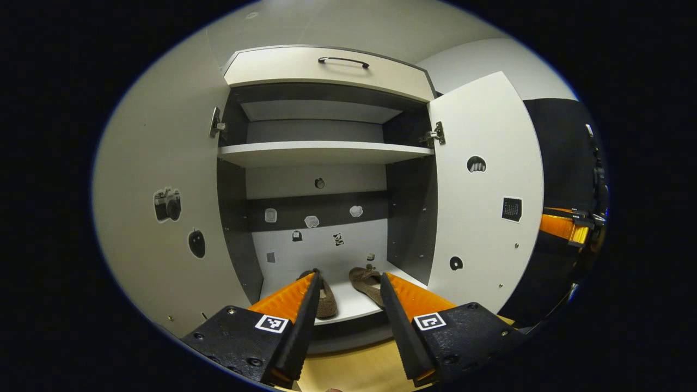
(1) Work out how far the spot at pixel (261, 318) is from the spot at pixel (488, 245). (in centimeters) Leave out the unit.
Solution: 35.0
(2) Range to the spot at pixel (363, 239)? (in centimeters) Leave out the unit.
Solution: 61.0
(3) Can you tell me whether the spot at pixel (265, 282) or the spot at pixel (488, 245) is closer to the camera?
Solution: spot at pixel (488, 245)
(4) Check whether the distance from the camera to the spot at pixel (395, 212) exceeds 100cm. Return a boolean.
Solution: false
